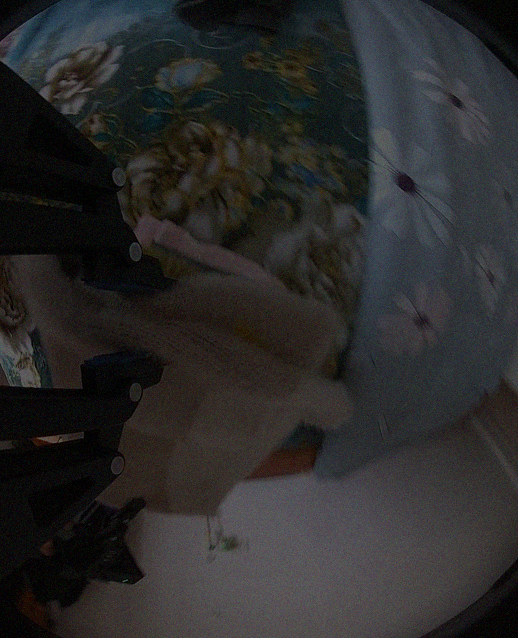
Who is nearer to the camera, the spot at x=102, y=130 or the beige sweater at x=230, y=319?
The beige sweater at x=230, y=319.
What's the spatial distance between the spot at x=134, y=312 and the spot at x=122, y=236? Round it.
About 3 centimeters.
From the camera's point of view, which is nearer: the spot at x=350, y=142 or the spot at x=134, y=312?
The spot at x=134, y=312.
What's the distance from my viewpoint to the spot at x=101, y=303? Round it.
About 9 centimeters.
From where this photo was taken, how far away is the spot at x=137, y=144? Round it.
About 25 centimeters.
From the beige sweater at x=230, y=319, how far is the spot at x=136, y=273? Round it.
About 4 centimeters.
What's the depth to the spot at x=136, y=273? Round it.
About 8 centimeters.
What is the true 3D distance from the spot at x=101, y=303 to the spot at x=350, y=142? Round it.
About 42 centimeters.
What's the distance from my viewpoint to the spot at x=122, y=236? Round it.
About 7 centimeters.
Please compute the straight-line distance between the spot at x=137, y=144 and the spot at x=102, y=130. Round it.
About 7 centimeters.
